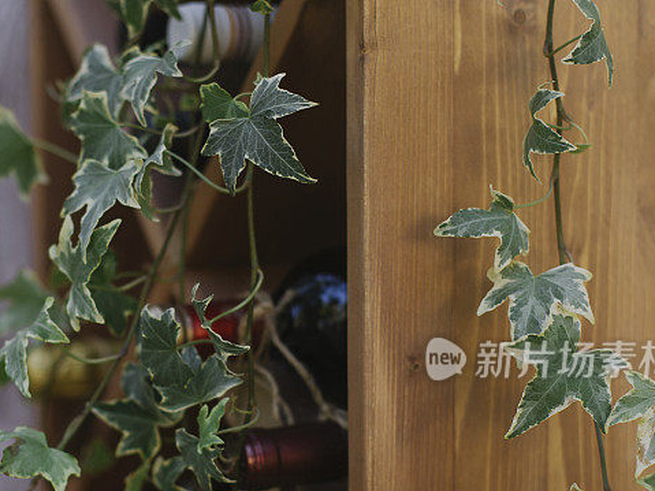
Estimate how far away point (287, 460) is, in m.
1.238
